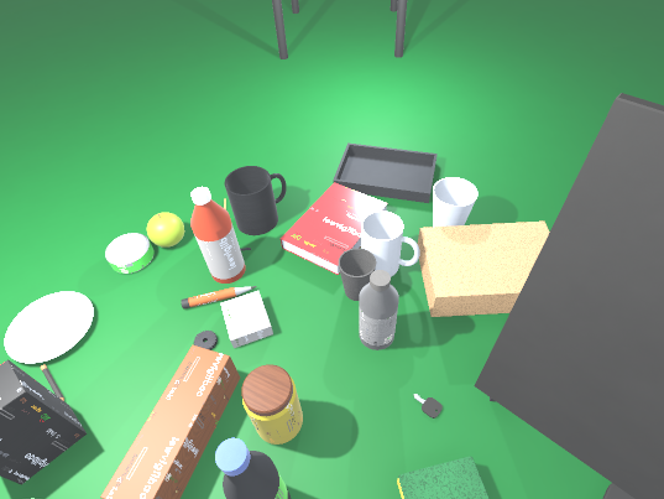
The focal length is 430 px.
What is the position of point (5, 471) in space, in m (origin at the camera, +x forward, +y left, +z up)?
(0.578, 0.437, -0.297)

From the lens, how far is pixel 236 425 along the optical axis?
652 millimetres

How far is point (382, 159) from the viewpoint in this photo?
1.063m

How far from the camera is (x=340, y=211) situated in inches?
35.83

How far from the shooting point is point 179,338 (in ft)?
2.487

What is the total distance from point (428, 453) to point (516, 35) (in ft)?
4.731

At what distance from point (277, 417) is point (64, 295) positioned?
52.3 cm

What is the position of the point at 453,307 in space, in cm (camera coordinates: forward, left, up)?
(74.0, -21.1, -10.1)

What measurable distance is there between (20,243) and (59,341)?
308mm

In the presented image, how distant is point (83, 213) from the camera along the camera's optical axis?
0.986 meters

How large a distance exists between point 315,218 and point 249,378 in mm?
411

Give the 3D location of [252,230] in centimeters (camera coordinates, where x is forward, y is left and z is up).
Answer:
(90.4, 16.5, 3.8)

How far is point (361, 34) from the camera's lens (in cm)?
154.7

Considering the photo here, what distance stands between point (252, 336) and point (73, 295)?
1.198ft

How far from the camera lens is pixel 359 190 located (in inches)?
38.58

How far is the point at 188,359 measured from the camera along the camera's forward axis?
645mm

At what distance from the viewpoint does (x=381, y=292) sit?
24.75 inches
